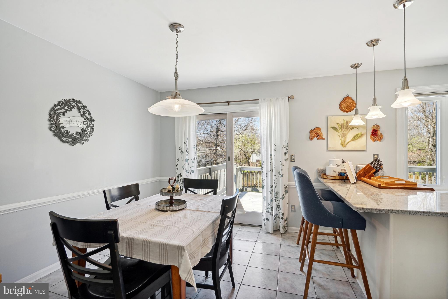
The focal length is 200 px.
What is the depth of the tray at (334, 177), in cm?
284.6
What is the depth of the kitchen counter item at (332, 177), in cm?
284.6
